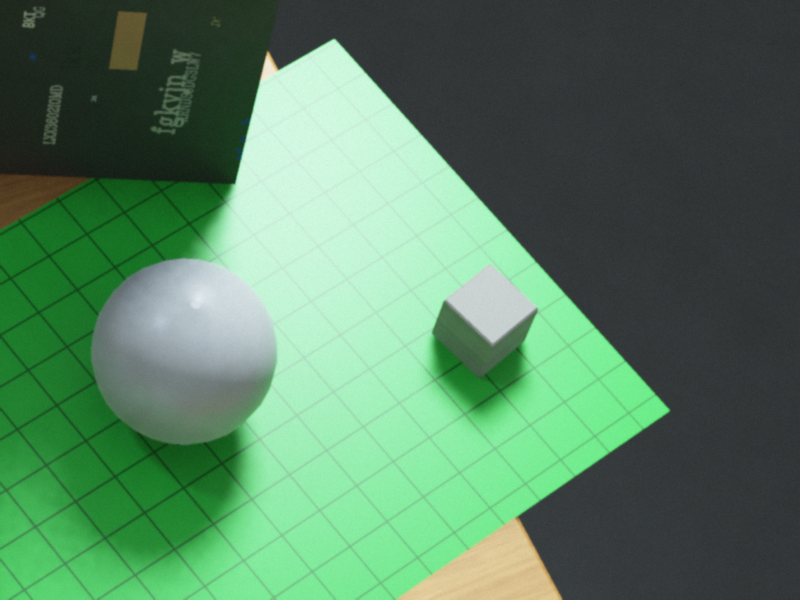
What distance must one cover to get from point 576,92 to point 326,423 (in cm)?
122.2

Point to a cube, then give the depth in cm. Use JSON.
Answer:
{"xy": [484, 320], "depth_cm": 109.1}

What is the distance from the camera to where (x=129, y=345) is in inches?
40.30

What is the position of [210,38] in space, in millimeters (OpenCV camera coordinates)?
(-68, -94, 1048)

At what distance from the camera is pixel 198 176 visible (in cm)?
112.5

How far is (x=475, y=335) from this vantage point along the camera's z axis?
1090 millimetres

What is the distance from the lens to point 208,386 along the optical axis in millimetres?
1023

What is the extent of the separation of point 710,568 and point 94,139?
1.07 meters

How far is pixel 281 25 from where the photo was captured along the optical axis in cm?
226.1

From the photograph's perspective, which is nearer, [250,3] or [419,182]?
[250,3]

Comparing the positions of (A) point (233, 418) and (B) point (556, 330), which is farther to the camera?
(B) point (556, 330)

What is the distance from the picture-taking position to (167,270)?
1.04 m

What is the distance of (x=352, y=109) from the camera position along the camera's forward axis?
3.809ft

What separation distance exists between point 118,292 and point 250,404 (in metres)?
0.06

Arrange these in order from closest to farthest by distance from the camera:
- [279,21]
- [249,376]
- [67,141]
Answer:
1. [249,376]
2. [67,141]
3. [279,21]

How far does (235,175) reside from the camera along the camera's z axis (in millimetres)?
1126

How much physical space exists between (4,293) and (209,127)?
9.8 cm

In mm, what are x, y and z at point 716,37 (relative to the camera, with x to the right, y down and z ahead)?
(252, -209, 2332)
